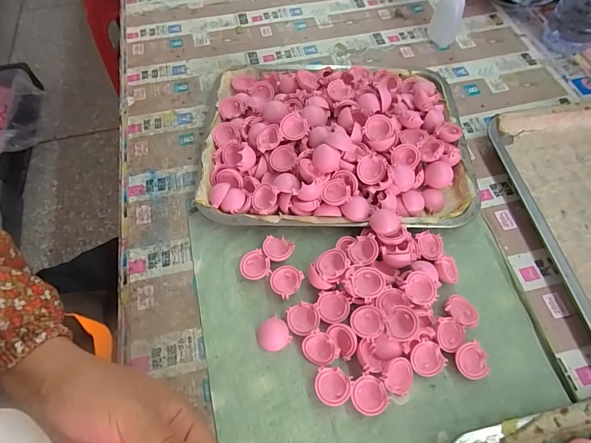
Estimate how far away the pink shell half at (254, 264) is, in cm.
35.7
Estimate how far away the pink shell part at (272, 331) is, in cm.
32.8
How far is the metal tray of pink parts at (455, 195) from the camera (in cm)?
41.8
